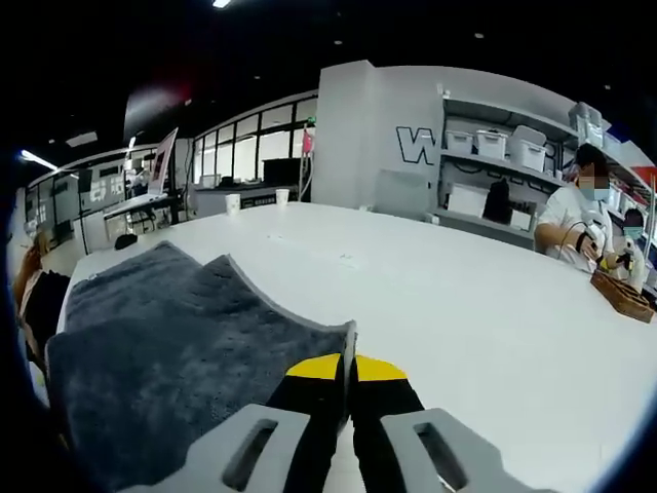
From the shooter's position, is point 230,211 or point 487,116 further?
point 487,116

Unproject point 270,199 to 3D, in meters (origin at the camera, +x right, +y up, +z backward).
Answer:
(-0.850, 0.700, -2.507)

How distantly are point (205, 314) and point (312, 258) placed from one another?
0.839 feet

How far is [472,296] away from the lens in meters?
0.322

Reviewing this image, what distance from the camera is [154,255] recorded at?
38.6 centimetres

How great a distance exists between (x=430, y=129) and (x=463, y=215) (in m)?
1.194

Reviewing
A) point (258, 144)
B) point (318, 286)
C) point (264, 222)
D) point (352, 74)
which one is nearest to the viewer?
point (318, 286)

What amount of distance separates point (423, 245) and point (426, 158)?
2.162 meters

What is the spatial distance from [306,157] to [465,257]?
8.593 ft

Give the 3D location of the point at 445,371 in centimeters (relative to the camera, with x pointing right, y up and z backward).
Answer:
(10.8, -11.7, -18.1)

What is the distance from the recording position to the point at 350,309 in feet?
0.931

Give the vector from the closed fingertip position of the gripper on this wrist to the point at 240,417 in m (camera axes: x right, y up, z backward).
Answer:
(-0.042, 0.005, 0.079)

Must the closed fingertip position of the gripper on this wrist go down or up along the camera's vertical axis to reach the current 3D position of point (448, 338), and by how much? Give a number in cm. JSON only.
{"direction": "down", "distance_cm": 4.5}

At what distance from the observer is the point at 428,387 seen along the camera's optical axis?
0.163 m

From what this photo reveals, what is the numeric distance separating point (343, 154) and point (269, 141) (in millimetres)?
2304

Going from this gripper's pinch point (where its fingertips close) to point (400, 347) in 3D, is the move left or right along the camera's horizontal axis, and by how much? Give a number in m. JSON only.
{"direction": "right", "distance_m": 0.056}

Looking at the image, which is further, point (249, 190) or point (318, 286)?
point (249, 190)

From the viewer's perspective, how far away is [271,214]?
871 mm

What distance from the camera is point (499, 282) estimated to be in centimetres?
37.4

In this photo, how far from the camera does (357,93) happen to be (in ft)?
7.092

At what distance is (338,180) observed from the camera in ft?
8.668

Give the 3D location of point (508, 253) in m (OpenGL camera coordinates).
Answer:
(0.587, 0.012, -0.586)

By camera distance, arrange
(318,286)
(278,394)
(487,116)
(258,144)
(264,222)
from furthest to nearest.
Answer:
(258,144), (487,116), (264,222), (318,286), (278,394)

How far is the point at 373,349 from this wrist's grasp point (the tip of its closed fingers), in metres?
0.101

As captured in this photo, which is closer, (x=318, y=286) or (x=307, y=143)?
(x=318, y=286)

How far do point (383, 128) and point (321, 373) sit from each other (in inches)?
113.07

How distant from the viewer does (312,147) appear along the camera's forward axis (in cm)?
264.8
